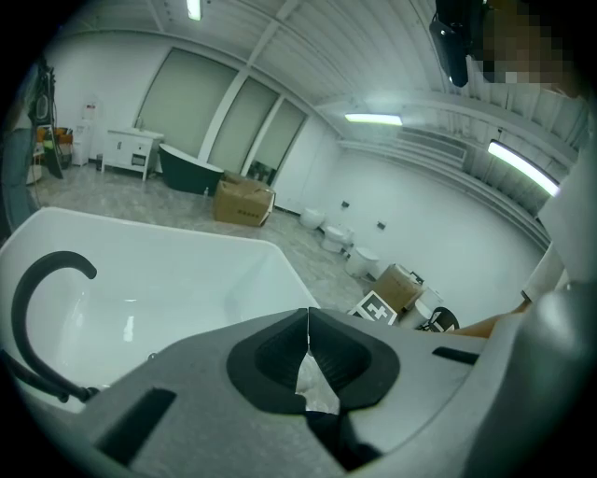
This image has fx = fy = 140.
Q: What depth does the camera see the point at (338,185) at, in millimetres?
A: 3847mm from the camera.
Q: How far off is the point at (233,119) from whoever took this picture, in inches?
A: 89.5in from the camera.
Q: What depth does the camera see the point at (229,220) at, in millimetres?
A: Estimated at 1955mm.
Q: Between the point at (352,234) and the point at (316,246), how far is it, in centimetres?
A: Close to 93.2cm.
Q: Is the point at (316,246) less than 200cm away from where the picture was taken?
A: no
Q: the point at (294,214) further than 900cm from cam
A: no
